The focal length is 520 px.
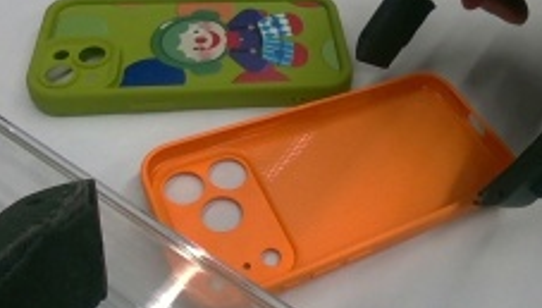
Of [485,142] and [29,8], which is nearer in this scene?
[485,142]

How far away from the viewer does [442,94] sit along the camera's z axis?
0.254 metres

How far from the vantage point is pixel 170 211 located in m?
0.211

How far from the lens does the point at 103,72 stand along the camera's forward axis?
0.807ft

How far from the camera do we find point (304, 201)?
0.215 meters

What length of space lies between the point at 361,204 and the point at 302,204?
0.083 feet

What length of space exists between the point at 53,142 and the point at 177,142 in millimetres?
56

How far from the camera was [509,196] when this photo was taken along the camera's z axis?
186 millimetres

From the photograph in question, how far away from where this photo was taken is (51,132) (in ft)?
0.778

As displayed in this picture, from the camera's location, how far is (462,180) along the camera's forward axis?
0.225 metres

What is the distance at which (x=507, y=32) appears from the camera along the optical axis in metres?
0.295

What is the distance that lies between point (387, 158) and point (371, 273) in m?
0.057

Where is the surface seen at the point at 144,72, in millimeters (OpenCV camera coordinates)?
(-59, -38, 248)

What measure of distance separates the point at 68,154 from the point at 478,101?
198 millimetres

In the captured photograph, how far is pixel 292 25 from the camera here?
0.274 metres

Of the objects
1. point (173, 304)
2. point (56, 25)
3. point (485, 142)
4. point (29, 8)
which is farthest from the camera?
point (29, 8)

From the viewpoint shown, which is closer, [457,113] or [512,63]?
[457,113]

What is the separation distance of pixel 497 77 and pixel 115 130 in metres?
0.197

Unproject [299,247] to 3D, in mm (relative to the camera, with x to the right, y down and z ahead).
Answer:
(12, 36, 202)

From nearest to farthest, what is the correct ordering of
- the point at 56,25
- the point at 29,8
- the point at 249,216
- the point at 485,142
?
the point at 249,216 → the point at 485,142 → the point at 56,25 → the point at 29,8

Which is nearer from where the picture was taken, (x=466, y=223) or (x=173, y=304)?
(x=173, y=304)

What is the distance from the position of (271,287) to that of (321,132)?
3.18 inches

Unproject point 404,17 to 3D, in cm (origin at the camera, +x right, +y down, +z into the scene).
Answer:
(6.4, -6.5, 24.4)
